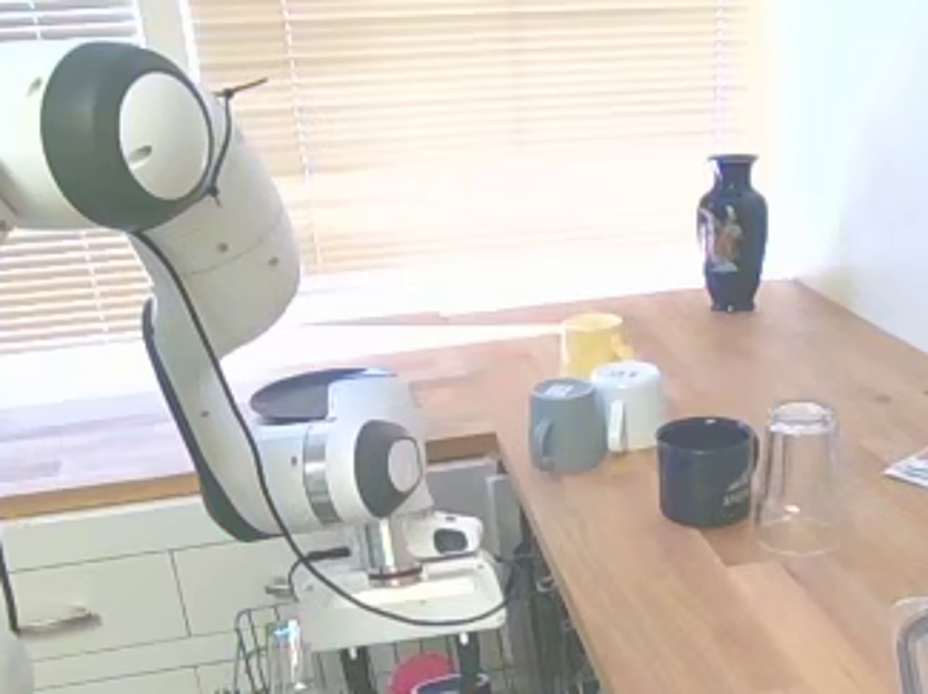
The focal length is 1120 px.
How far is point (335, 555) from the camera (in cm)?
108.2
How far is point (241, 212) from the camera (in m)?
0.756
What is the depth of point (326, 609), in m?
1.076
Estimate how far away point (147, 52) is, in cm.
61.4
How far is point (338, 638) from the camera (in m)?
1.079
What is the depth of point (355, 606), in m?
1.075
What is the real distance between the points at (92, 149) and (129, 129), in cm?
2.2
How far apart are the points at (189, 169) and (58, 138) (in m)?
0.069
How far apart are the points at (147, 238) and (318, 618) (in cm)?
44.2
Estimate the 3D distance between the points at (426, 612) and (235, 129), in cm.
49.6
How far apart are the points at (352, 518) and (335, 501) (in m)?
0.025
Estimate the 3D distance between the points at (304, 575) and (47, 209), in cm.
51.7
